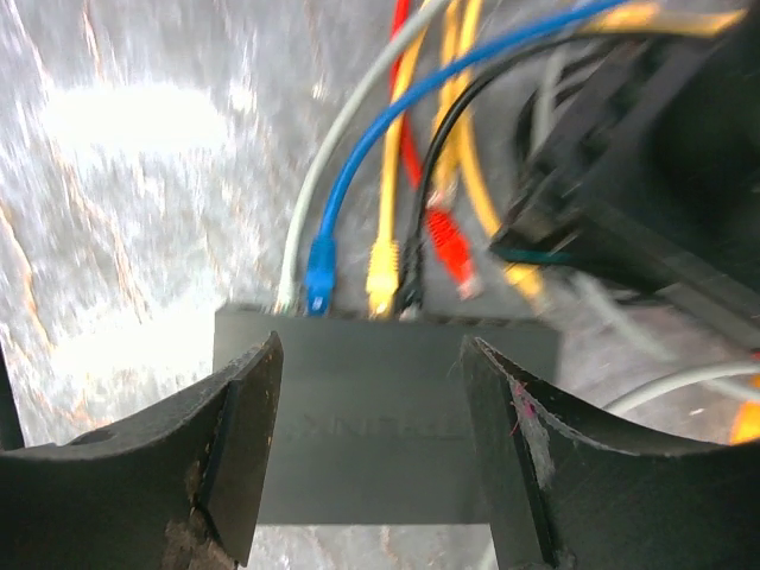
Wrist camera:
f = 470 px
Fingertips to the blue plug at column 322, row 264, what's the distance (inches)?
2.7
